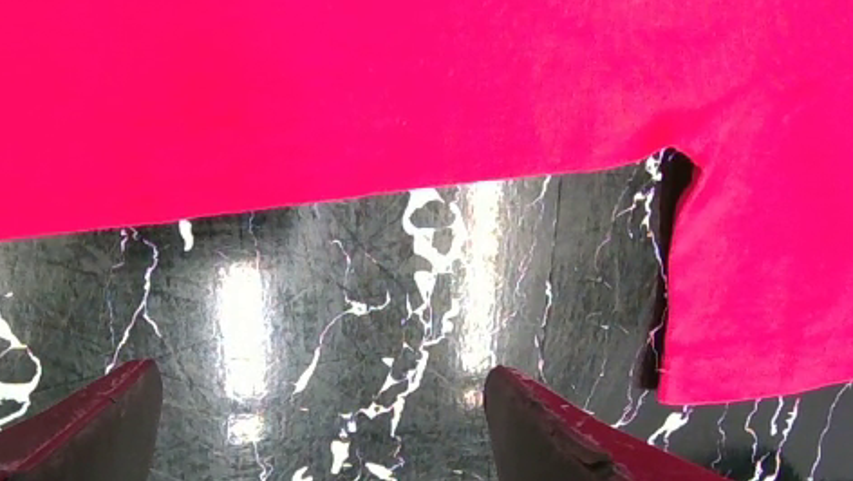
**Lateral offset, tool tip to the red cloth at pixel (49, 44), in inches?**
Left: 3.2 inches.

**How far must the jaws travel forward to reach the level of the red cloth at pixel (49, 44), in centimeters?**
10.6 centimeters.

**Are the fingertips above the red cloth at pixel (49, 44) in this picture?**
No.

